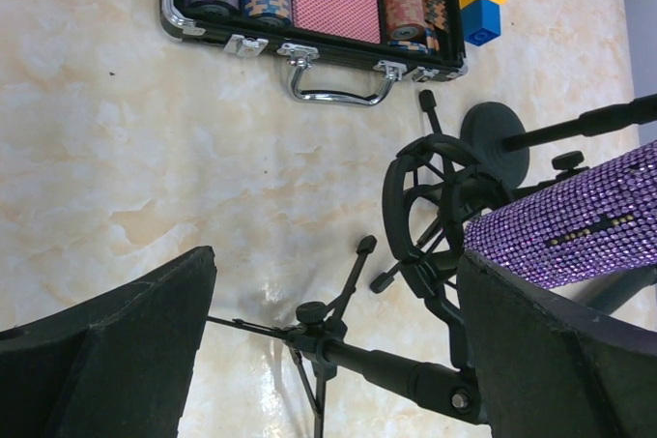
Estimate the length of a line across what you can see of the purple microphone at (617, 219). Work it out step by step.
Physical span ~ 3.6 cm
Opposite edges: (595, 168), (637, 267)
Span in the image = sqrt((637 - 595)**2 + (267 - 168)**2) = 108 px
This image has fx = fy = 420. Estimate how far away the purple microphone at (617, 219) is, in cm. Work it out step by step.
Depth = focal length * physical span / span in the image = 420 * 3.6 / 108 = 14.0 cm
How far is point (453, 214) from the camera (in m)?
0.190
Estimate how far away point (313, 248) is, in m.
0.360
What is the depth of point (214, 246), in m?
0.316
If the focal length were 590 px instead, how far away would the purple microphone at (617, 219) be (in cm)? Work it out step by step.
Depth = focal length * physical span / span in the image = 590 * 3.6 / 108 = 19.7 cm
